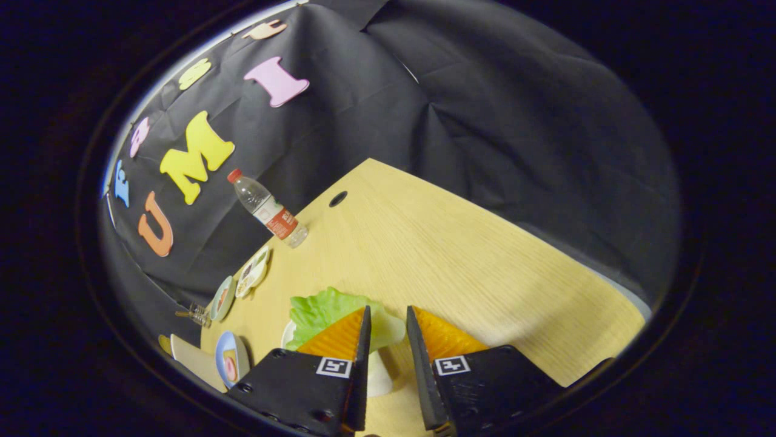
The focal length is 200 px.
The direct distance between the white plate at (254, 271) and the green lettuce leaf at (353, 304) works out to 41cm.
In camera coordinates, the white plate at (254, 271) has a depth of 40cm.
